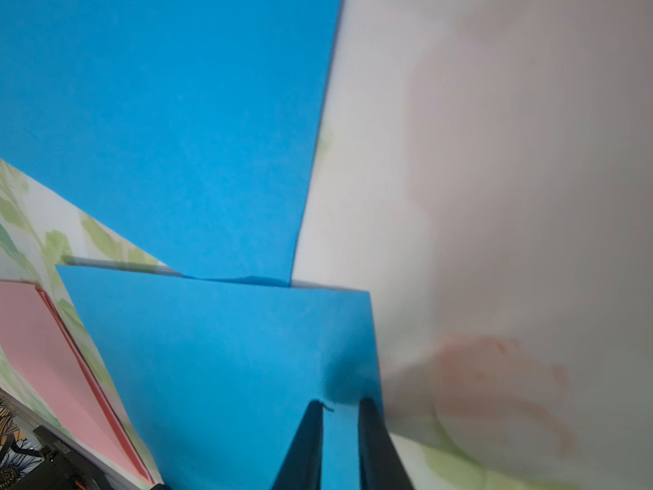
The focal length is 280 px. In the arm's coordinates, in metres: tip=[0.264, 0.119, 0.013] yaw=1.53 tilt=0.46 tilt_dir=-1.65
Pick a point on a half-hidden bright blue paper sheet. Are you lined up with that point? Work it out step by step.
Half-hidden bright blue paper sheet: pixel (222, 356)
Going straight down, the gripper lands at: (347, 400)
Offset right in the picture ≈ -0.060 m
Offset up in the picture ≈ -0.007 m, ignoring height (the point only appears above the landing spot because of the viewpoint)
Picture right, in the arm's axes = (cos(yaw), sin(yaw)) = (cos(1.53), sin(1.53)) = (0.041, 0.999)
Picture up, in the arm's axes = (-sin(yaw), cos(yaw)) = (-0.999, 0.041)
Move = offset right × picture right + offset up × picture up = -0.060 × (0.041, 0.999) + (-0.007) × (-0.999, 0.041) = (0.005, -0.060) m
Target = tip + move = (0.264, 0.119) + (0.005, -0.060) = (0.269, 0.059) m
Distance to move = √(0.005² + (-0.060)²) = 0.060 m
Lined up (within 0.02 m)? 0.060 ≥ 0.02, so no
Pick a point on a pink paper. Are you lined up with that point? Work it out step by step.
Pink paper: pixel (19, 311)
Going straight down, the gripper lands at: (347, 400)
Offset right in the picture ≈ -0.300 m
Offset up in the picture ≈ -0.062 m, ignoring height (the point only appears above the landing spot because of the viewpoint)
Picture right, in the arm's axes = (cos(yaw), sin(yaw)) = (cos(1.53), sin(1.53)) = (0.041, 0.999)
Picture up, in the arm's axes = (-sin(yaw), cos(yaw)) = (-0.999, 0.041)
Move = offset right × picture right + offset up × picture up = -0.300 × (0.041, 0.999) + (-0.062) × (-0.999, 0.041) = (0.050, -0.302) m
Target = tip + move = (0.264, 0.119) + (0.050, -0.302) = (0.314, -0.183) m
Distance to move = √(0.050² + (-0.302)²) = 0.306 m
Lined up (within 0.02 m)? 0.306 ≥ 0.02, so no
